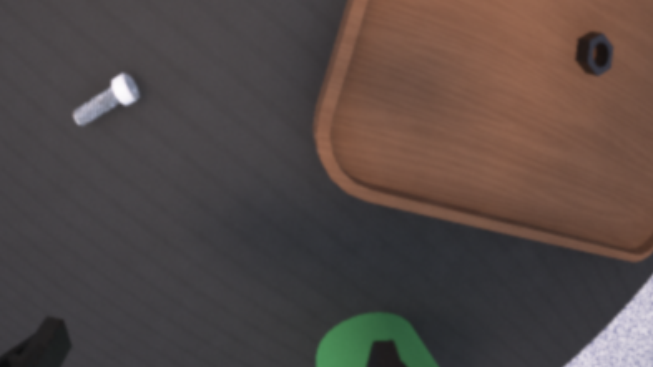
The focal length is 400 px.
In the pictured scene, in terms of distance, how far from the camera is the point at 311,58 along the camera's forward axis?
0.527 ft

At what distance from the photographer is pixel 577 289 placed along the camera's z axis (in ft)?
0.806

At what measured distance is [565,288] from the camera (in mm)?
242

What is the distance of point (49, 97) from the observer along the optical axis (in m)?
0.147

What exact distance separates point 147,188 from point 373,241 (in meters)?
0.111

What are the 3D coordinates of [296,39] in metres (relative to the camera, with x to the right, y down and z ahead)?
(-0.011, -0.058, 0.157)

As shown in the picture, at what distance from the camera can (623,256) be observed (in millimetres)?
227

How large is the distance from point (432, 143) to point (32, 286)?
22.8cm

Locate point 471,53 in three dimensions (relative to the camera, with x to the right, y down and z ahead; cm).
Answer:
(6.6, -5.6, 16.7)

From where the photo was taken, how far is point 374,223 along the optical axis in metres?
0.195

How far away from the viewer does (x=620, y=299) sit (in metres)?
0.265

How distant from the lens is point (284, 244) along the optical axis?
0.193 metres
